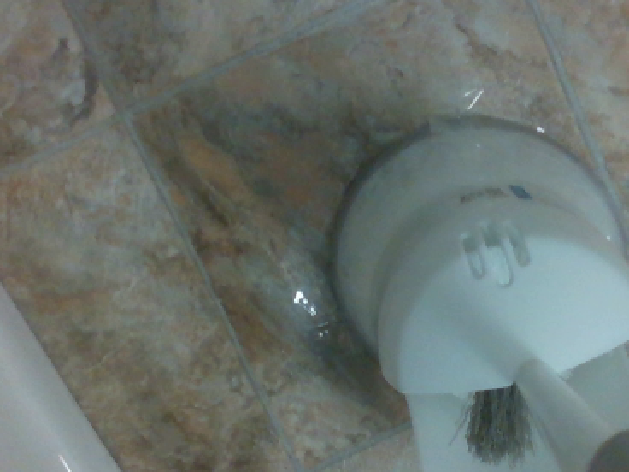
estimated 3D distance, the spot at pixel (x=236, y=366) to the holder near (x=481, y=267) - 216 mm
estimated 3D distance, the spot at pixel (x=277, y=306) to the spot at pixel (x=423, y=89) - 127 mm
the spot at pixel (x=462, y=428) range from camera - 399 mm
